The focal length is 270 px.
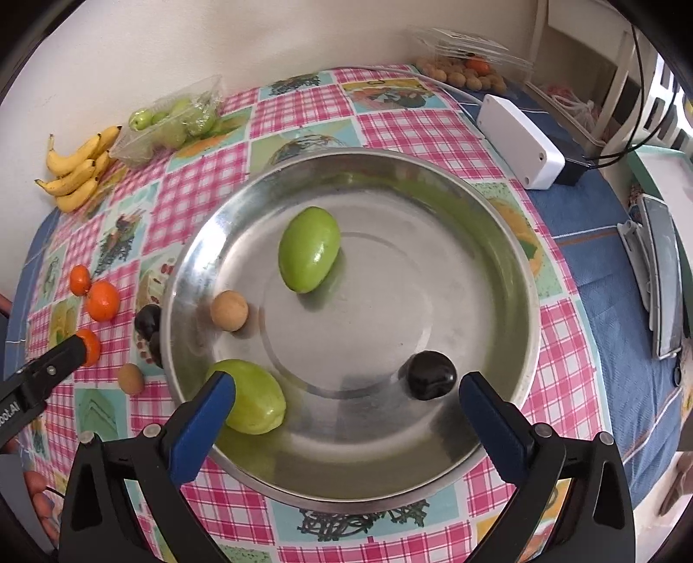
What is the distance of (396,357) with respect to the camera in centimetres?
15.6

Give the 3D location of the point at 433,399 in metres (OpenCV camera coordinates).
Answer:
(0.052, 0.060, 0.143)

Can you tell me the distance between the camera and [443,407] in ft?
0.456

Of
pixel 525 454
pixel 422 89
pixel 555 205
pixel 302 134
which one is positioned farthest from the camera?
pixel 422 89

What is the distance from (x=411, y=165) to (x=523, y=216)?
11.0cm

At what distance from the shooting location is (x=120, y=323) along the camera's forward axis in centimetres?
18.8

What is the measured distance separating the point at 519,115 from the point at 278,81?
1.207ft

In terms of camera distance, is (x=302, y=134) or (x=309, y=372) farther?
(x=302, y=134)

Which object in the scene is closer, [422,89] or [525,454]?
[525,454]

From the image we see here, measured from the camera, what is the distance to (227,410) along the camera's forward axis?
0.095m

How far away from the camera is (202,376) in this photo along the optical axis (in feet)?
0.482

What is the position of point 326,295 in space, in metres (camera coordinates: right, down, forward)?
(-0.013, -0.001, 0.176)

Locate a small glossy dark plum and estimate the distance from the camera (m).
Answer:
(431, 373), 0.129 m

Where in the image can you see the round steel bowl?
[497,243]

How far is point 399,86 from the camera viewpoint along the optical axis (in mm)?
280

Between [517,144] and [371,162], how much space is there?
0.502 ft

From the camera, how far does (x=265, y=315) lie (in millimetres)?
175

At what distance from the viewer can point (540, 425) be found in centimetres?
6.1

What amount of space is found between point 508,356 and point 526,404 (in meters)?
0.042
